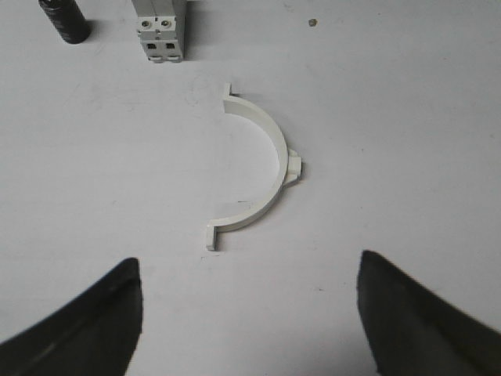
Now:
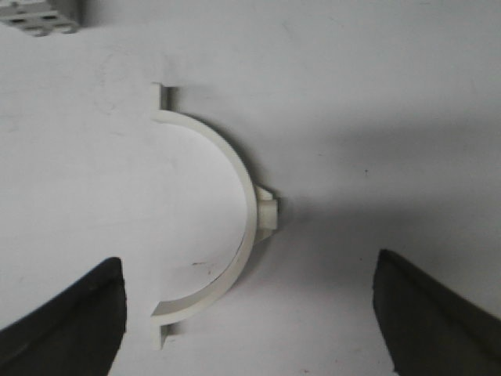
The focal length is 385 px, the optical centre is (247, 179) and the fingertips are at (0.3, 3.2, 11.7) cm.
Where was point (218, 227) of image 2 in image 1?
[258, 178]
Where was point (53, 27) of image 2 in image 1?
[168, 57]
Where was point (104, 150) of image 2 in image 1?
[186, 126]
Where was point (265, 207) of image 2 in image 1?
[294, 158]
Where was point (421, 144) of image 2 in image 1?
[400, 136]
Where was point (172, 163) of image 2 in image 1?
[230, 136]
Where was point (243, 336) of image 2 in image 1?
[270, 257]
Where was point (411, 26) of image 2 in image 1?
[389, 72]
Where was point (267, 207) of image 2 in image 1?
[295, 159]
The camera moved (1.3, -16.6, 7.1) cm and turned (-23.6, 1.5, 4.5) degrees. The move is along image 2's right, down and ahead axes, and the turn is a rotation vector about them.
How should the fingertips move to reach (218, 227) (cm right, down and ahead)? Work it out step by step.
Same point in image 1: (258, 178)
Lens distortion: small
Corrected for the turn = (258, 178) rotated by (23.6, -1.5, -4.5) degrees = (242, 9)
Parallax in y = 9 − 227 = -218 px
Pixels from centre = 9 − 179 = -170 px
Depth = (focal length × move down − pixels from centre × move ahead) ÷ parallax = (385 × (-16.6) − (-170) × 7.1) ÷ (-218) = (-6391 − (-1207)) ÷ (-218) = -5184 ÷ (-218) = 23.8 cm
Right of the camera = (x − centre x) × depth ÷ focal length = (218 − 247) × 23.8 ÷ 385 = -1.8 cm
Down from the camera = (y − centre y) × depth ÷ focal length = (227 − 179) × 23.8 ÷ 385 = 3.0 cm
Offset = (right, down, depth) − fingertips = (-1.8, 3.0, 23.8) − (0.3, 3.2, 11.7) = (-2.1, -0.2, 12.1) cm
Between the fingers? no
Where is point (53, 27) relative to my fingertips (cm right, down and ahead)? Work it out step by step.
Same point in image 1: (168, 57)
Lens distortion: small
Corrected for the turn = (168, 57) rotated by (23.6, -1.5, -4.5) degrees = (116, -149)
Parallax in y = -149 − 27 = -176 px
Pixels from centre = -149 − 179 = -328 px
Depth = (focal length × move down − pixels from centre × move ahead) ÷ parallax = (385 × (-16.6) − (-328) × 7.1) ÷ (-176) = (-6391 − (-2328.8)) ÷ (-176) = -4062.2 ÷ (-176) = 23.1 cm
Right of the camera ≈ -11.5 cm
Down from the camera ≈ -9.0 cm
Offset = (right, down, depth) − fingertips = (-11.5, -9.0, 23.1) − (0.3, 3.2, 11.7) = (-11.8, -12.2, 11.4) cm
Between the fingers? no
